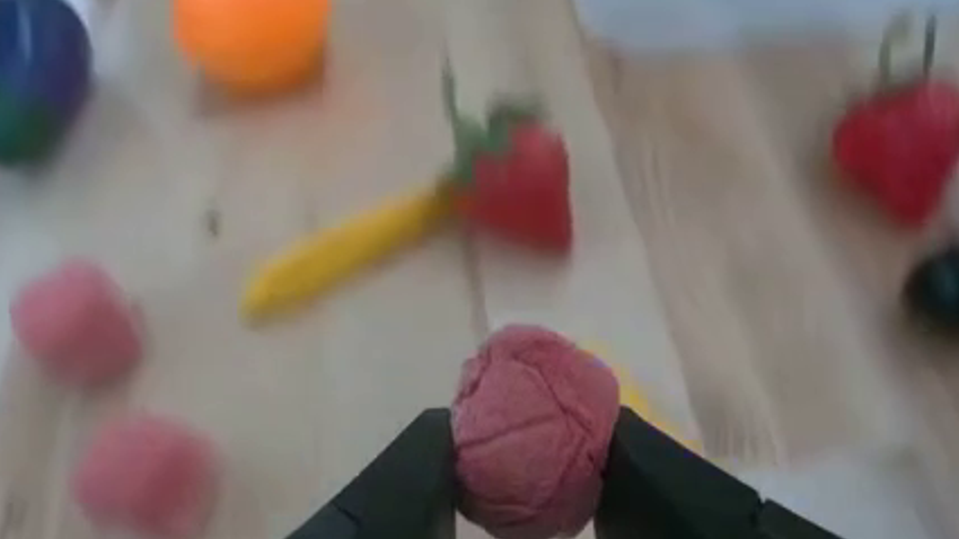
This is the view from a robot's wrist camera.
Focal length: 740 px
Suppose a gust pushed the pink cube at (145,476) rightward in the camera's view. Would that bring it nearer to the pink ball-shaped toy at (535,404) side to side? yes
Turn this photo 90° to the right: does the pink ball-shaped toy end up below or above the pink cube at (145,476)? below
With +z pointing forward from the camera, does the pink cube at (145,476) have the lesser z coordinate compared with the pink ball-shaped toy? no
